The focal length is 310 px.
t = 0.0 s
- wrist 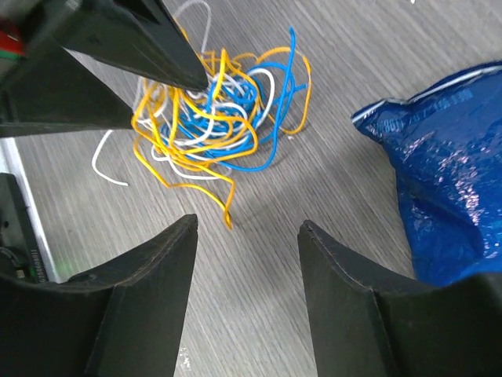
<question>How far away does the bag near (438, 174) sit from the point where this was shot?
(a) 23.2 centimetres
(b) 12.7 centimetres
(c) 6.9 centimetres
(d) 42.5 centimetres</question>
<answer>b</answer>
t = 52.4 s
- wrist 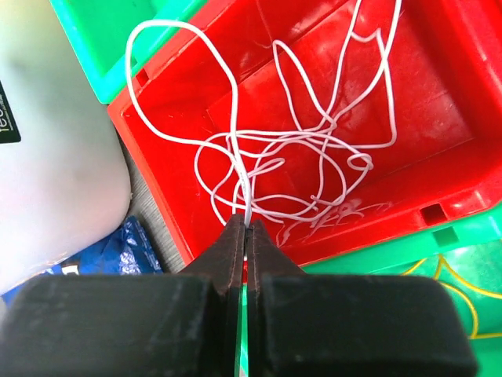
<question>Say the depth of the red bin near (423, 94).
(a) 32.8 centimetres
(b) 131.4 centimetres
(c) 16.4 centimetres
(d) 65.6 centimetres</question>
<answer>c</answer>
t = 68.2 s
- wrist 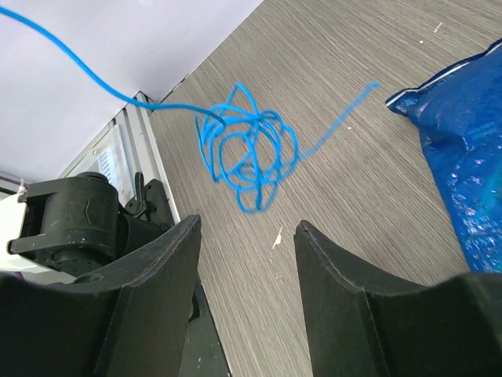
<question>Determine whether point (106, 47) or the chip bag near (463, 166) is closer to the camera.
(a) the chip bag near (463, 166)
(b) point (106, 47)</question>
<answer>a</answer>
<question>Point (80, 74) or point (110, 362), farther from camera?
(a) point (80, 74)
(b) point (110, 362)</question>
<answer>a</answer>
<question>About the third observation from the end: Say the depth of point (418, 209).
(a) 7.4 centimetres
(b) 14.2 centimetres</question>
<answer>b</answer>
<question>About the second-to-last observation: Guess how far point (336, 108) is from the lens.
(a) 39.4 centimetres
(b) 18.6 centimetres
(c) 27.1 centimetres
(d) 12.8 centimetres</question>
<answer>b</answer>
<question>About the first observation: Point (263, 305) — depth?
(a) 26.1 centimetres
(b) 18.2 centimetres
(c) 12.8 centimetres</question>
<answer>b</answer>
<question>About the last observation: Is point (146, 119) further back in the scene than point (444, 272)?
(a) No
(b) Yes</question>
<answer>b</answer>
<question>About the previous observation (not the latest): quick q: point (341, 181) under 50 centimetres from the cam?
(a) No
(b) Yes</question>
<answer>b</answer>
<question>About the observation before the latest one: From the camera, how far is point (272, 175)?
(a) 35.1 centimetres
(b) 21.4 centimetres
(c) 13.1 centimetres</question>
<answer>b</answer>
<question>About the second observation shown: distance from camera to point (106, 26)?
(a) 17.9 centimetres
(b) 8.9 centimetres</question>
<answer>a</answer>
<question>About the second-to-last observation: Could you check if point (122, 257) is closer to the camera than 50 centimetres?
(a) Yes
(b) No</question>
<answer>a</answer>
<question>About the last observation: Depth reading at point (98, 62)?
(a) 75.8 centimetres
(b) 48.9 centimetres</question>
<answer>b</answer>
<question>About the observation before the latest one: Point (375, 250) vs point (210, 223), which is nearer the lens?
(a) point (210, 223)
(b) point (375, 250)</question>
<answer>b</answer>
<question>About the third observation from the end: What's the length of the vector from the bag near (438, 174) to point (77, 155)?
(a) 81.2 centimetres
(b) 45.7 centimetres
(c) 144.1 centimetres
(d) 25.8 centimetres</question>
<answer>d</answer>
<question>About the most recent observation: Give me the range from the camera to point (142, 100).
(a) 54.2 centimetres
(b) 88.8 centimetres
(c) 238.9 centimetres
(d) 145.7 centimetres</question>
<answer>a</answer>
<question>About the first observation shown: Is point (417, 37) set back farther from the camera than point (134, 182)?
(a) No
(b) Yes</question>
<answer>a</answer>
